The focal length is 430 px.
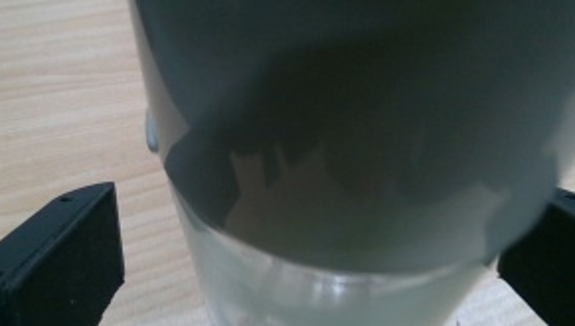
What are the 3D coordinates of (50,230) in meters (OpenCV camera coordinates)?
(-0.041, 0.012, 0.071)

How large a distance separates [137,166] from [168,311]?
0.080m

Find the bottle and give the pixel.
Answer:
[340,184]

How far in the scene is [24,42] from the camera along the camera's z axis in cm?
28.6

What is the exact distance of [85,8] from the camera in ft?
1.039

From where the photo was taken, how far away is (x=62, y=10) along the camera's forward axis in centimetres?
31.5

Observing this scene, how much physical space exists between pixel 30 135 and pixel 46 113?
0.018 metres

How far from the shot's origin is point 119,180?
0.205 meters

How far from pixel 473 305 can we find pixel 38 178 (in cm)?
20.4

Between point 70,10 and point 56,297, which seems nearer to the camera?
point 56,297

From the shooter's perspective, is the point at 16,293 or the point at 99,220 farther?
the point at 99,220

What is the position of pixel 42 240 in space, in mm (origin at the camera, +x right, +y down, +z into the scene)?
(-40, 13, 68)

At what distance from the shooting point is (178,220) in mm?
190

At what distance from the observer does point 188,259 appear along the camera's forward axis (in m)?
0.178

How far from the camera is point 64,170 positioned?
0.684ft

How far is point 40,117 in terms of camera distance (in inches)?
9.22

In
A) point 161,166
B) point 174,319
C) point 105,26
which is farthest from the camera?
point 105,26
